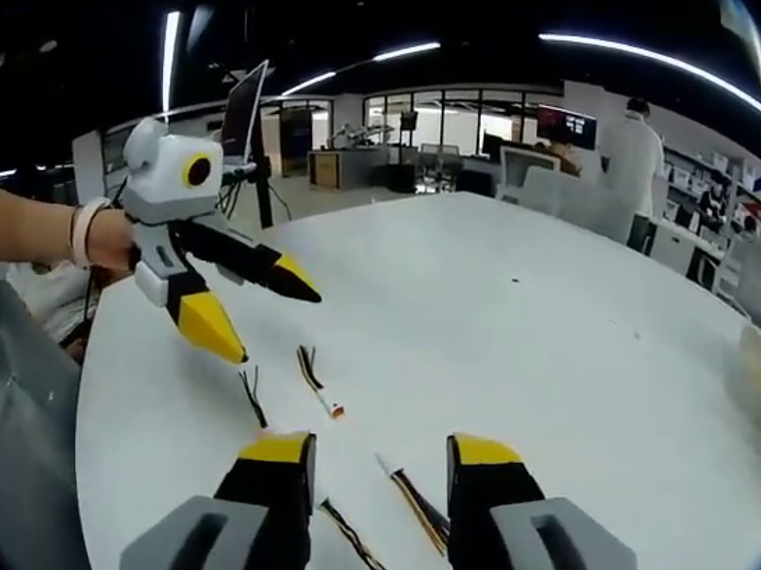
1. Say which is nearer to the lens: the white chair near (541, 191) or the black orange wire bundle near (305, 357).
black orange wire bundle
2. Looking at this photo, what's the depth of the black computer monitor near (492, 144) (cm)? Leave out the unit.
388.6
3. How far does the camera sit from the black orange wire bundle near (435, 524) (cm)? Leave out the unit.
14.5
